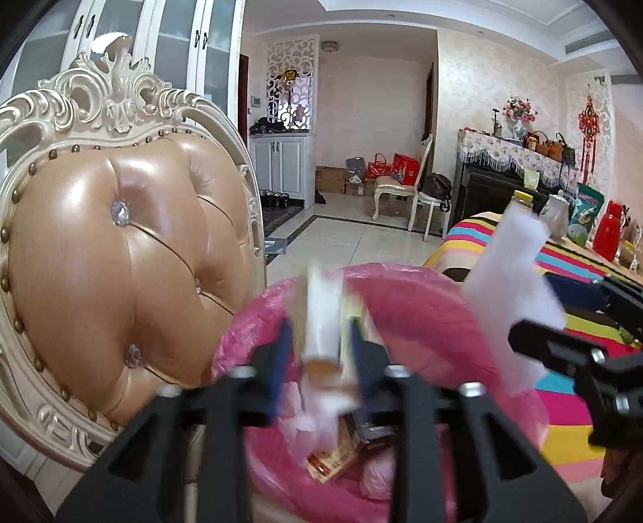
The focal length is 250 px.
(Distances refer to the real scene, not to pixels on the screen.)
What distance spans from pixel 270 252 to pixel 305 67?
2.550m

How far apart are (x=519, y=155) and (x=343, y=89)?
2.865 m

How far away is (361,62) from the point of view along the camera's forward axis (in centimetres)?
292.7

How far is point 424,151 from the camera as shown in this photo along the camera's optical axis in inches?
95.10

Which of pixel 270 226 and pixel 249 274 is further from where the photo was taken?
pixel 270 226

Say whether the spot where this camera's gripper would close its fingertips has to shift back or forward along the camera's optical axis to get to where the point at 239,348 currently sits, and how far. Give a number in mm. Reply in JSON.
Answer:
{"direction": "forward", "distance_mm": 34}

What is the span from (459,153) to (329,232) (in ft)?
5.346

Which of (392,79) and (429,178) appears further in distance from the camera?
(392,79)

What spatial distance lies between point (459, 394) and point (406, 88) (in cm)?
413.6

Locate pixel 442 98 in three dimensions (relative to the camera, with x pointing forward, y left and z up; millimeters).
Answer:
(2015, -1325, 1810)

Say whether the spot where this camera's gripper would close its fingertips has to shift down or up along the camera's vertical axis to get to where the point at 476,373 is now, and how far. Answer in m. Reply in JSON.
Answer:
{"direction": "down", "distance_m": 0.063}

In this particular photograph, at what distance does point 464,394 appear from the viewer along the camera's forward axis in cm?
6.1

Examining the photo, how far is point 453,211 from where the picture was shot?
2275 millimetres

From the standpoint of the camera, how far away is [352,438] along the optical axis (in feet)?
0.777

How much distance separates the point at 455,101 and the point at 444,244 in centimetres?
259.9

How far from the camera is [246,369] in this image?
0.081m

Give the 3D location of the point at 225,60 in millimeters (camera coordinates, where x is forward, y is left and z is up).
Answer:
(1132, 631, 1344)

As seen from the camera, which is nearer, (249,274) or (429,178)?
(249,274)

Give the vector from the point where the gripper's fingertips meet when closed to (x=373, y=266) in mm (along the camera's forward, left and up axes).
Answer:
(126, -55, 32)

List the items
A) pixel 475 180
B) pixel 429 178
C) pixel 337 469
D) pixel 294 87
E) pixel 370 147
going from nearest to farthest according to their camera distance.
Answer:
pixel 337 469, pixel 475 180, pixel 429 178, pixel 294 87, pixel 370 147

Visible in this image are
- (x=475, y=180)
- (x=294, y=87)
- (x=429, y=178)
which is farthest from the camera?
(x=294, y=87)

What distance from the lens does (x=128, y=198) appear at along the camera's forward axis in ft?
0.594

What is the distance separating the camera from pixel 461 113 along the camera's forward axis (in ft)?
6.589

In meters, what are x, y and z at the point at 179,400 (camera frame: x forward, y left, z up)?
(0.061, 0.045, -0.044)

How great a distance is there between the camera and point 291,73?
2596 millimetres

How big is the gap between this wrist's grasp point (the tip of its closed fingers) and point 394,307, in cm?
13.7

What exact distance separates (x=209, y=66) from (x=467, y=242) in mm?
1634
